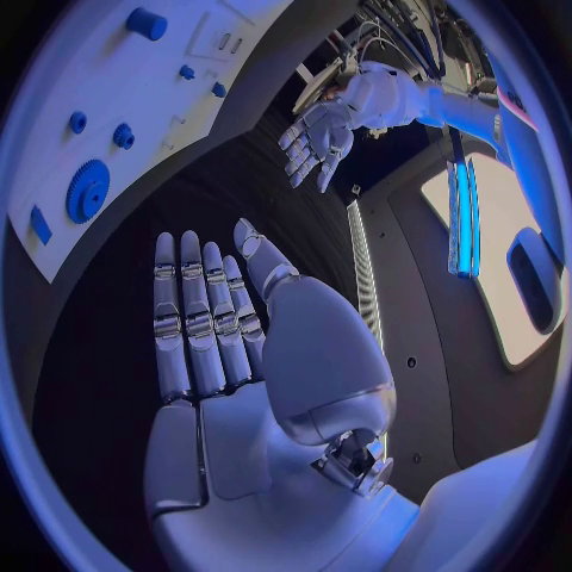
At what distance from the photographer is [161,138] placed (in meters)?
0.170

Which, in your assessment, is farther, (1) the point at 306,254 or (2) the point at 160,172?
(1) the point at 306,254

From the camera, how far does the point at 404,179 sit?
6.462ft

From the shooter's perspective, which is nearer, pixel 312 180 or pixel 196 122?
pixel 196 122

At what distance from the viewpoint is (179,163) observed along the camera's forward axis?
0.286 m

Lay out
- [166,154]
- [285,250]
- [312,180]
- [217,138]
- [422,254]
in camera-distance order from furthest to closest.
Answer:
[312,180], [422,254], [285,250], [217,138], [166,154]

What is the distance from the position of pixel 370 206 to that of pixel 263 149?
6.584 ft

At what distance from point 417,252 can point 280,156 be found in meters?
1.699

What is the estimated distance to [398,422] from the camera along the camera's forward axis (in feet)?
2.789

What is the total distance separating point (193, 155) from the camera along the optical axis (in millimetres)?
323

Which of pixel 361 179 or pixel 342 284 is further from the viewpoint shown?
pixel 361 179

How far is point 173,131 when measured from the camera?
0.607ft

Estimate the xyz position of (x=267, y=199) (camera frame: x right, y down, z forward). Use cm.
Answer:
(-10.5, -49.2, 107.6)

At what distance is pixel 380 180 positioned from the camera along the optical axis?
93.41 inches

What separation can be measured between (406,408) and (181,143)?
1625 millimetres

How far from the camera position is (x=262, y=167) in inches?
45.83

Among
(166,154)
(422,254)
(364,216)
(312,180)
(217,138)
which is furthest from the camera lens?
(364,216)

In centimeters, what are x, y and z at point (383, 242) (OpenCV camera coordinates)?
(133.2, -46.0, 184.5)

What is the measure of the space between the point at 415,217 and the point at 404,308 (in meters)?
1.071

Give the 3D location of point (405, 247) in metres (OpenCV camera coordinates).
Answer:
(1.454, -0.365, 1.539)

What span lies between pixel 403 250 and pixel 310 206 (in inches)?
46.18

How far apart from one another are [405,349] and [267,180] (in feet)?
5.276

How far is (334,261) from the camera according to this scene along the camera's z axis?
5.045ft
